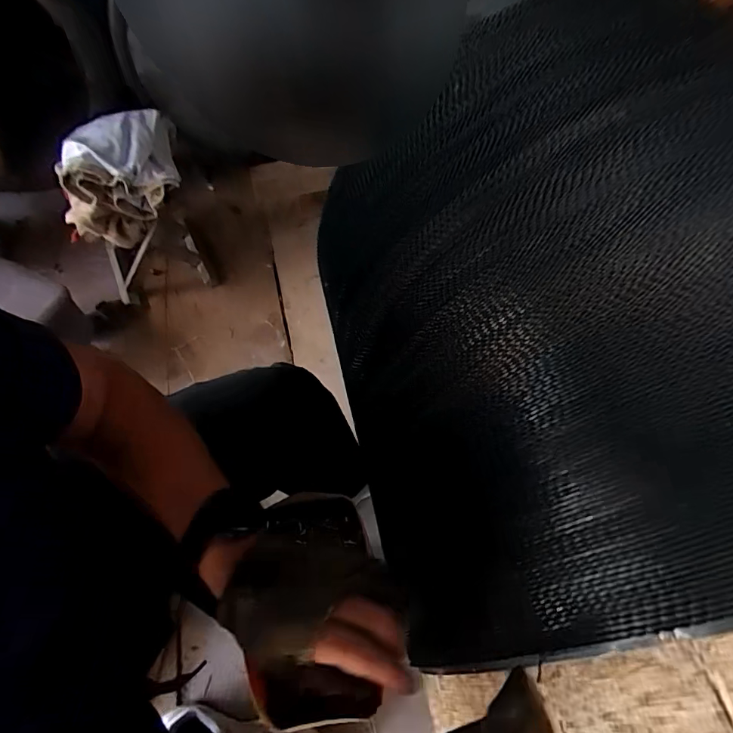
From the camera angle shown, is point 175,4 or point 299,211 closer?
point 175,4

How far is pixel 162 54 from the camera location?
94.1 centimetres

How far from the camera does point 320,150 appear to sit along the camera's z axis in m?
1.077

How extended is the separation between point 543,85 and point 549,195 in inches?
5.21

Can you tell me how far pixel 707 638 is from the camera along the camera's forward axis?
22.8 centimetres

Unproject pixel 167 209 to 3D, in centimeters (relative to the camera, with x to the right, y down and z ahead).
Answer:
(-44.6, -35.2, 97.8)

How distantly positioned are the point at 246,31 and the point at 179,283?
651 mm

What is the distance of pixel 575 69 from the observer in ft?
1.288

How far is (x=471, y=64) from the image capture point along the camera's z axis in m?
0.449

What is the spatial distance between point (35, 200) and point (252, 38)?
96.7 cm

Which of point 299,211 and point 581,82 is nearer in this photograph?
point 581,82

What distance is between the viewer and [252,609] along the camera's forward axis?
11.81 inches

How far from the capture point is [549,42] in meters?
0.433

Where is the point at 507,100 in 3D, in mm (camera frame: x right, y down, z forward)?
(133, -250, 411)

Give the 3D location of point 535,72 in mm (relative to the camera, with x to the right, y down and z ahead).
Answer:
(161, -281, 416)

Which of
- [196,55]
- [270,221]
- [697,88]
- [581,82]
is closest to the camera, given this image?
[697,88]

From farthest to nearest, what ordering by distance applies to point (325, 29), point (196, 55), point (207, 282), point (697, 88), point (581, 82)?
1. point (207, 282)
2. point (196, 55)
3. point (325, 29)
4. point (581, 82)
5. point (697, 88)

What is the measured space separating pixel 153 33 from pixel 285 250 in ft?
2.030

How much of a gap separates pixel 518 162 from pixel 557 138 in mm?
35

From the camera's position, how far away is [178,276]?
1208 millimetres

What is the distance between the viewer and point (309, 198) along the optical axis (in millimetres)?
1253

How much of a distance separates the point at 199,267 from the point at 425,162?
2.956 feet

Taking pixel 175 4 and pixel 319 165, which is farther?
pixel 319 165
